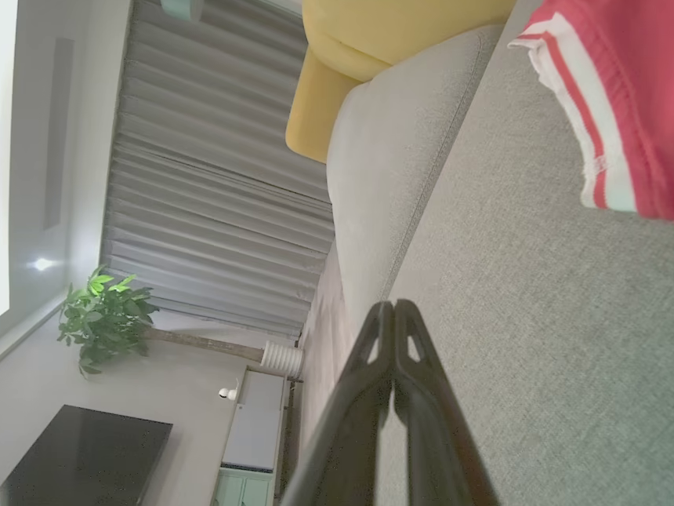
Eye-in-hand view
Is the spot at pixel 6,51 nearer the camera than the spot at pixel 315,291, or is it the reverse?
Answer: the spot at pixel 6,51
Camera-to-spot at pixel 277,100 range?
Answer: approximately 3.41m
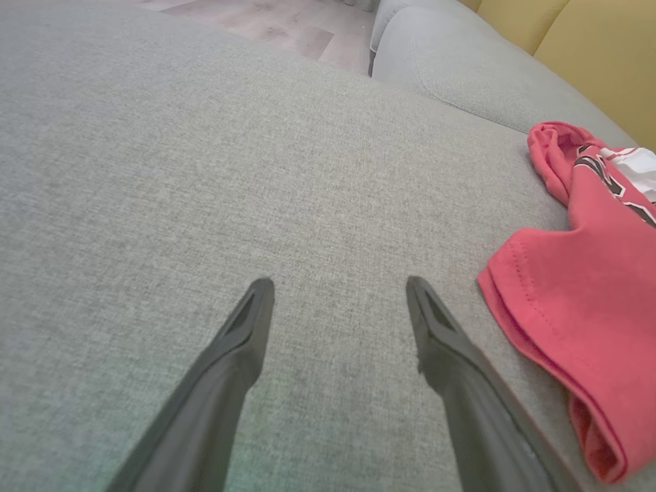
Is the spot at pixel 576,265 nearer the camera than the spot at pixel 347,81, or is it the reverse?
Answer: the spot at pixel 576,265
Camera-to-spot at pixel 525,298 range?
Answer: approximately 0.15m
